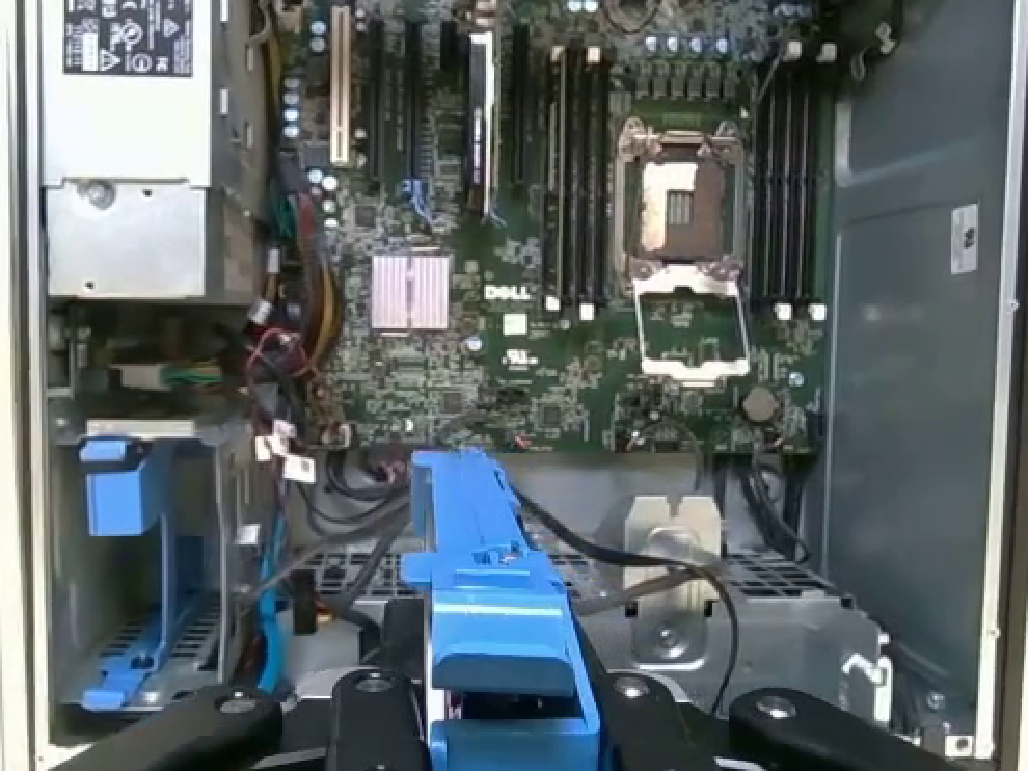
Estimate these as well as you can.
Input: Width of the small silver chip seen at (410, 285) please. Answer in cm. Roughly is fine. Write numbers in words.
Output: Four centimetres.
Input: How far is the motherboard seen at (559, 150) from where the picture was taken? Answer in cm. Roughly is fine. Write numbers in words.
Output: Forty-eight centimetres.
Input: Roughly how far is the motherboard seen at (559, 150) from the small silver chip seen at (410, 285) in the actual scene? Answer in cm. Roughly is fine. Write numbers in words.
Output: Twelve centimetres.
